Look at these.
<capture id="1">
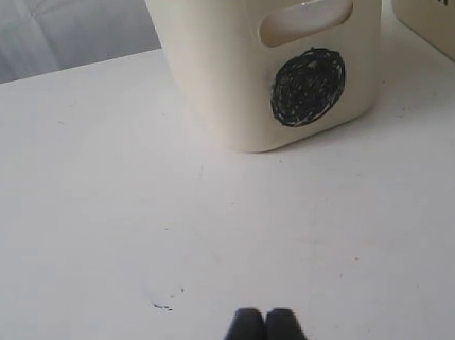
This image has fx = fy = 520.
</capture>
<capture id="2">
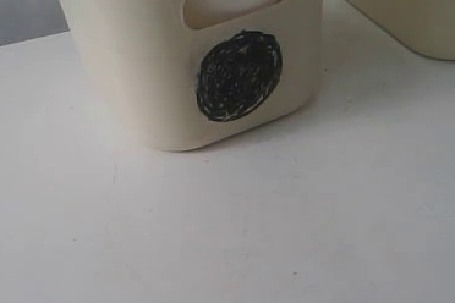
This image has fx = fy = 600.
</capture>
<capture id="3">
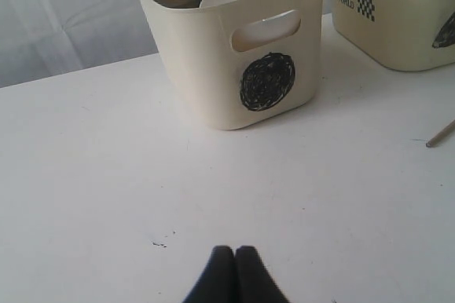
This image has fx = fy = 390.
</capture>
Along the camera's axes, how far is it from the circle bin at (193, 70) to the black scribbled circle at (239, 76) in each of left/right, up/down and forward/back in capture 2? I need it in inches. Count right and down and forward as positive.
[1.3, 0.0, 0.7]
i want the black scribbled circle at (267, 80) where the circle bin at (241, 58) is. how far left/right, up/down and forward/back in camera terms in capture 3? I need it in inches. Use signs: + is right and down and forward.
[-1.1, -0.6, -1.1]
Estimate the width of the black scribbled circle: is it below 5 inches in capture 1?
yes
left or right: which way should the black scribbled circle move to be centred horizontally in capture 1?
left
